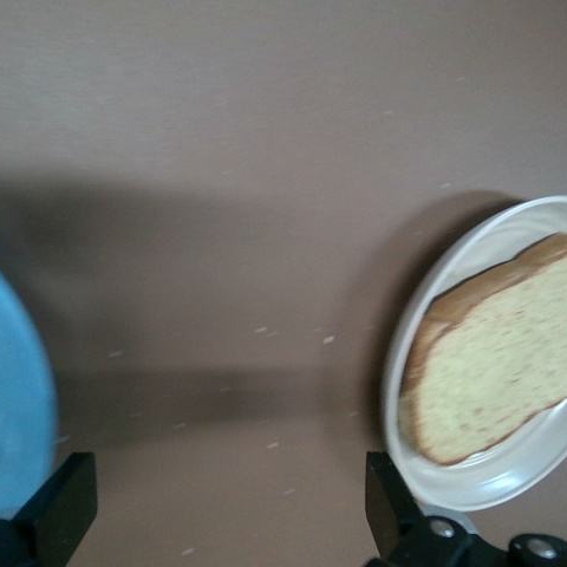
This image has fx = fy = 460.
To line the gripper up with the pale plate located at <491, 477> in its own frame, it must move three inches down.
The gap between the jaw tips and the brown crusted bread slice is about seven inches.
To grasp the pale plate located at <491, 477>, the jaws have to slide right.
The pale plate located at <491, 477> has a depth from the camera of twelve inches.
